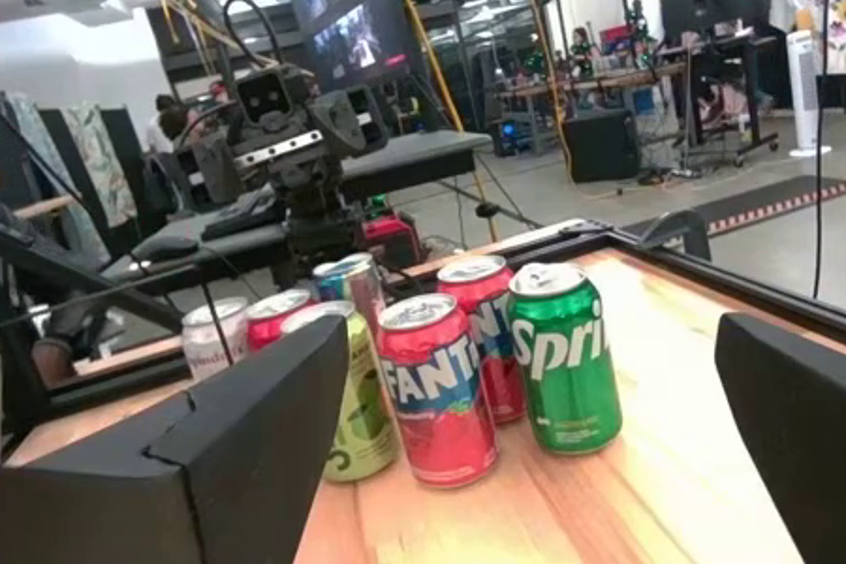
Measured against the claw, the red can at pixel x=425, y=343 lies left.
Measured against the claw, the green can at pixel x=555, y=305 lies right.
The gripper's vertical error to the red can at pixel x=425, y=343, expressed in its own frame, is 144 mm down.
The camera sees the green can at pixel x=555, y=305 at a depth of 385 mm.
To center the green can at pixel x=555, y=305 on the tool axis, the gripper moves 34 mm right and 123 mm down.
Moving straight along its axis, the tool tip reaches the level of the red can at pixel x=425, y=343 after 238 mm.
